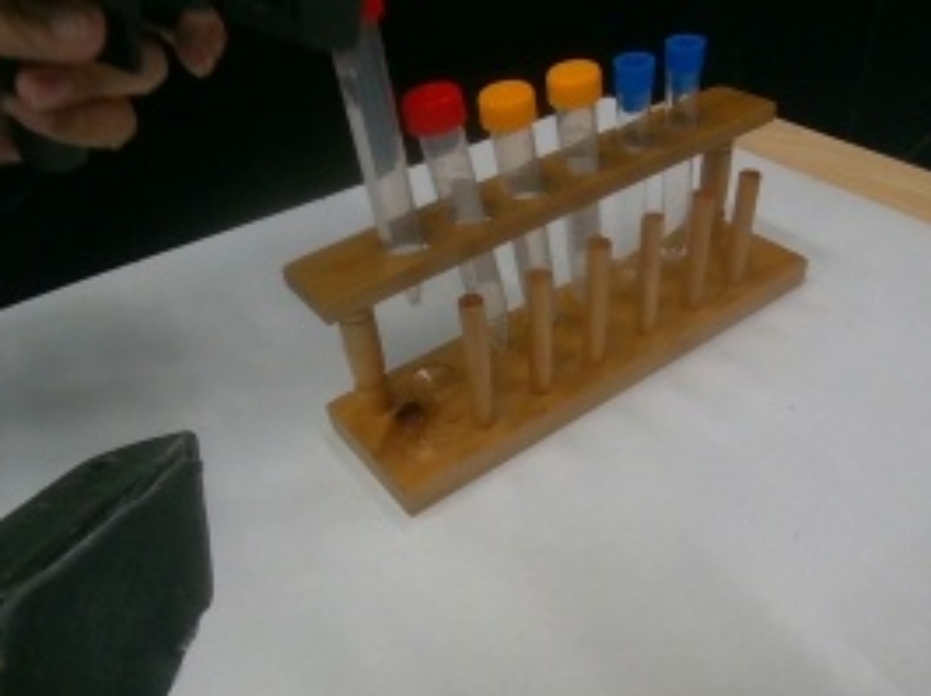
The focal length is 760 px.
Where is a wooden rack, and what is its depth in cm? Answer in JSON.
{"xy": [442, 414], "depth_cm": 31.5}
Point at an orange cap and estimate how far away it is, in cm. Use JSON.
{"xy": [509, 96], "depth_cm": 27.8}
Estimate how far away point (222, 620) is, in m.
0.268
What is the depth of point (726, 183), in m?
0.372
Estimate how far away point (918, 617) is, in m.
0.247
